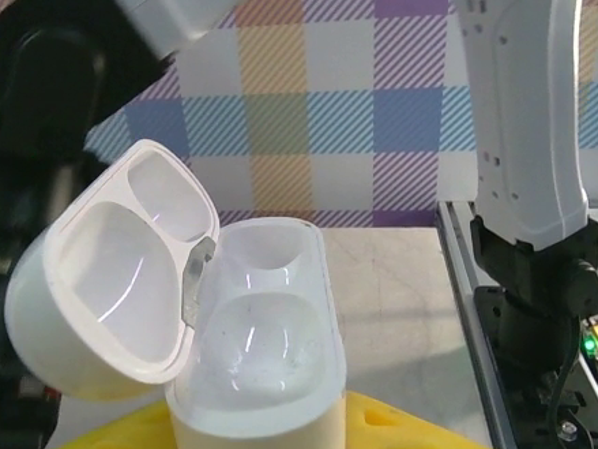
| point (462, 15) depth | 33.5 cm |
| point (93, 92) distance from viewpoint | 20.9 cm |
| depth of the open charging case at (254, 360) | 6.2 cm |
